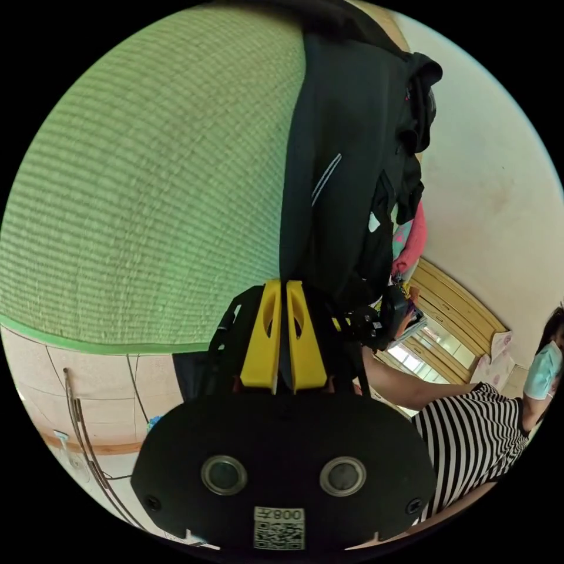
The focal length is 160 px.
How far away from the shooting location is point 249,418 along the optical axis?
0.044m

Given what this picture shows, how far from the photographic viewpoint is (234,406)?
4.8 cm

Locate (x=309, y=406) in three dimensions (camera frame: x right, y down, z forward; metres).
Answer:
(0.008, 0.042, 0.048)

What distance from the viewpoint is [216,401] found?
1.91 inches

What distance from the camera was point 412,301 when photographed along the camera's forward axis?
26.00 inches

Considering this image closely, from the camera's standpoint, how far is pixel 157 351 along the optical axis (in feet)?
0.491

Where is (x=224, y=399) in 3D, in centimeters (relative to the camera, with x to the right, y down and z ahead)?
(-2.3, 4.1, 5.0)

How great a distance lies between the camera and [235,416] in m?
0.044

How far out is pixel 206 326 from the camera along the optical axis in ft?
0.622

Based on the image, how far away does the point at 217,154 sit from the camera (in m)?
0.105

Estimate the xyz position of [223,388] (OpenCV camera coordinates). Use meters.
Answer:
(-0.026, 0.042, 0.058)

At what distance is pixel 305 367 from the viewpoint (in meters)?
0.067
